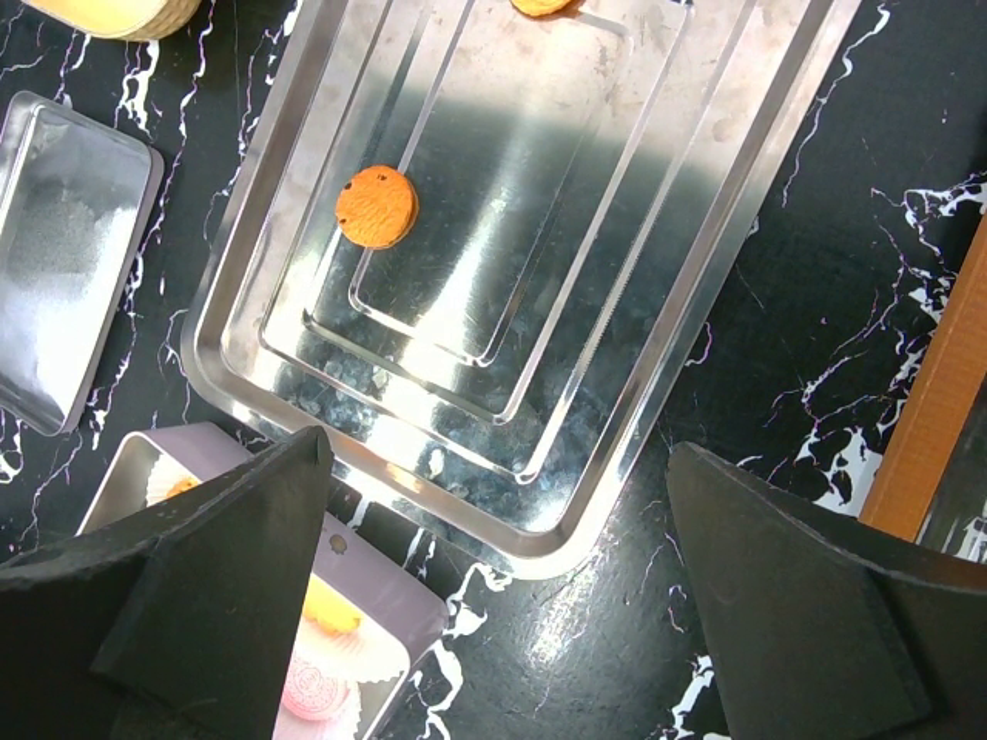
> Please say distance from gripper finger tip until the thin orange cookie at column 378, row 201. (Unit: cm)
20.7 centimetres
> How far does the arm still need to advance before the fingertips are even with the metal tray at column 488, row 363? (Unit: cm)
12.3 centimetres
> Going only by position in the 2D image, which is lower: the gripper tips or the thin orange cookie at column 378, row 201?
the gripper tips
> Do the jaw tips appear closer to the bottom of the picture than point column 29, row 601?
no
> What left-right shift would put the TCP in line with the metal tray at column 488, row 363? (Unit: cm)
left by 0.4 centimetres
